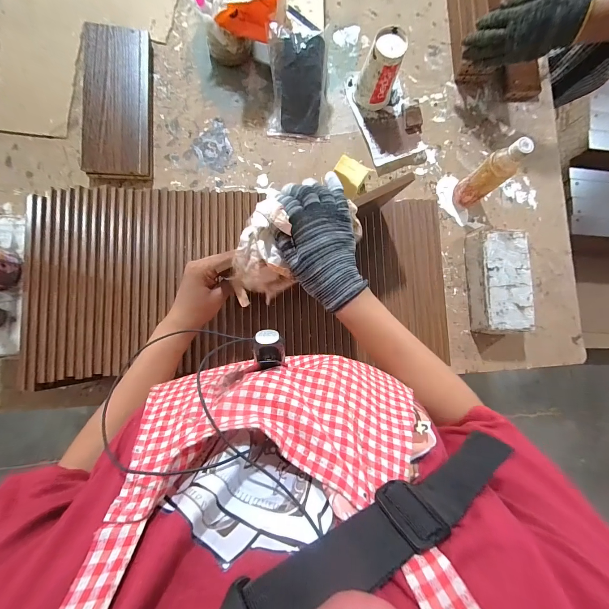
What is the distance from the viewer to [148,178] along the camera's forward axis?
588mm

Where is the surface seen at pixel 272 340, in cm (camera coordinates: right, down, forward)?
(-2.5, 2.9, 23.3)

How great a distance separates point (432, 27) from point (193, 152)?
0.641 metres

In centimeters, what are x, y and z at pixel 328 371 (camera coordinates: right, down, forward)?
(2.0, 5.6, 24.4)

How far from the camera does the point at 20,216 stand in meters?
0.473

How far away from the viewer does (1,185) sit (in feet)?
1.801

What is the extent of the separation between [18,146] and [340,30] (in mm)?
726

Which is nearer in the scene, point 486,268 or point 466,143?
point 486,268

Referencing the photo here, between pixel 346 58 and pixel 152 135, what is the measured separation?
46.9 cm

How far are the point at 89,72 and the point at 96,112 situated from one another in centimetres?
8.5

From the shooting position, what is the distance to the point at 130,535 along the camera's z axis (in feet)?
0.514

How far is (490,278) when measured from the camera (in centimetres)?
57.9

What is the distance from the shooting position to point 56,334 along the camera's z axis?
43.0cm

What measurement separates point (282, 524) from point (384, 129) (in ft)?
2.441

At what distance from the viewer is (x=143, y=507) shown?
0.168 metres

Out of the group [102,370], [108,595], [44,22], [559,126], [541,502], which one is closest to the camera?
[108,595]

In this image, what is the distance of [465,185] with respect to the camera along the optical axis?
60.0 cm

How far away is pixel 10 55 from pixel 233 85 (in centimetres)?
42.1

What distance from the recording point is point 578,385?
160.6 centimetres

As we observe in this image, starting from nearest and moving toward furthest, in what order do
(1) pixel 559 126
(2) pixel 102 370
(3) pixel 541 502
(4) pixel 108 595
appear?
(4) pixel 108 595 < (3) pixel 541 502 < (2) pixel 102 370 < (1) pixel 559 126

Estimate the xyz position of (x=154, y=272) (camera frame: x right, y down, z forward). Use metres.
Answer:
(-0.238, -0.051, 0.462)

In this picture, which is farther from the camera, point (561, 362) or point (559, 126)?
point (559, 126)

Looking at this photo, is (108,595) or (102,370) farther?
(102,370)
